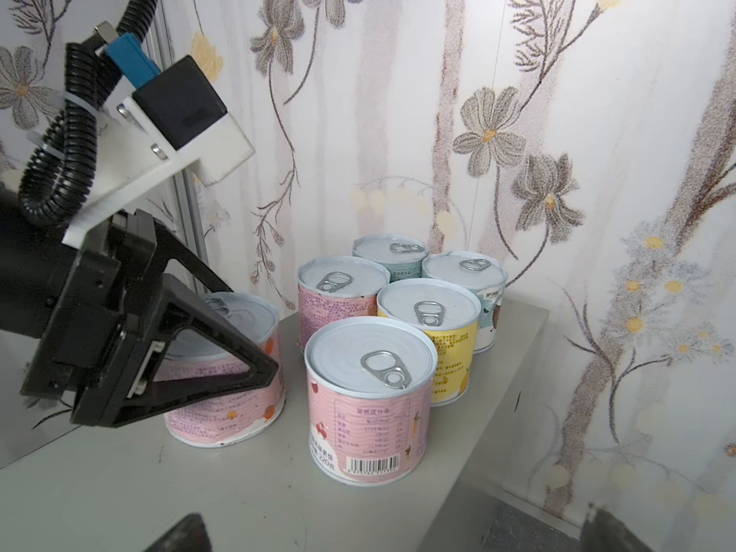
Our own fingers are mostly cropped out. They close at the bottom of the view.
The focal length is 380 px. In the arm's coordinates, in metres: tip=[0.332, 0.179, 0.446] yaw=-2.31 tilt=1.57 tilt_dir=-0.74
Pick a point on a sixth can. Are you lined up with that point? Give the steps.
Sixth can: at (222, 416)
Spot straight below the gripper: below the image
Gap right in the image ~ -0.095 m
Gap up in the image ~ 0.114 m
Image right, in the arm's axes = (cos(yaw), sin(yaw)) = (cos(-2.31), sin(-2.31)) = (-0.674, -0.739)
Image up, in the arm's axes = (-sin(yaw), cos(yaw)) = (0.739, -0.674)
Move = gap right * image right + gap up * image up = -0.095 * (-0.674, -0.739) + 0.114 * (0.739, -0.674) = (0.148, -0.007) m
Target = tip + move = (0.332, 0.179) + (0.148, -0.007) = (0.480, 0.172) m
Distance to move = sqrt(0.148**2 + (-0.007)**2) = 0.148 m
Lined up (within 0.02 m)? 0.148 >= 0.02, so no
